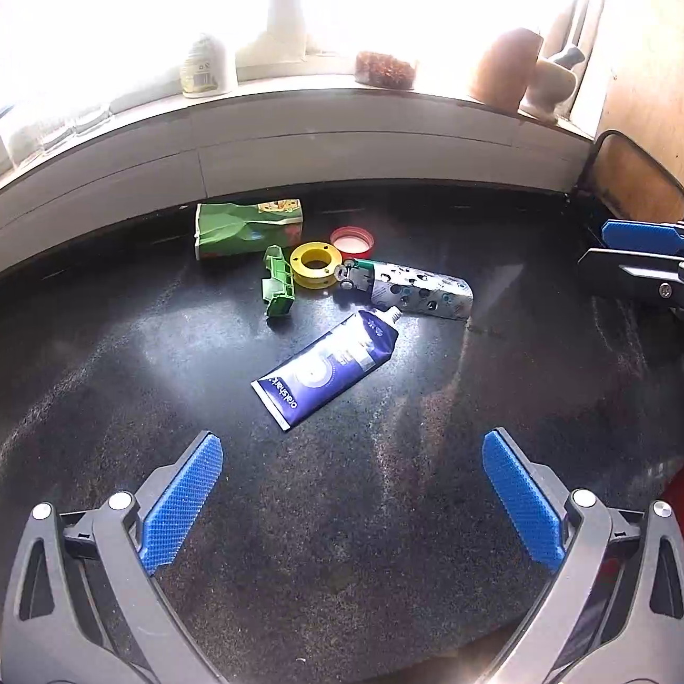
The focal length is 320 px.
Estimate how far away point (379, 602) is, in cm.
18.6
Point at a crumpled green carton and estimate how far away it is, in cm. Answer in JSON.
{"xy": [248, 229], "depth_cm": 33.3}
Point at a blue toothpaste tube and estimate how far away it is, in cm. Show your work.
Pixel: (327, 371)
Edges: (266, 409), (398, 319)
Apparent size = sqrt((398 - 266)^2 + (409 - 319)^2) = 160 px
Real size ≈ 14.4 cm
Depth = focal length * real size / apparent size = 320 * 14.4 / 160 = 28.8 cm
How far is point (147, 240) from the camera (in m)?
0.361
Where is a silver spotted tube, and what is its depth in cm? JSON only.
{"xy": [414, 298], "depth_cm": 32.5}
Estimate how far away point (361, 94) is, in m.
0.294
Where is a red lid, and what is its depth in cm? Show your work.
Pixel: (352, 241)
Edges: (331, 242), (374, 242)
Apparent size = 374 - 331 = 43 px
Real size ≈ 5.1 cm
Depth = focal length * real size / apparent size = 320 * 5.1 / 43 = 38.0 cm
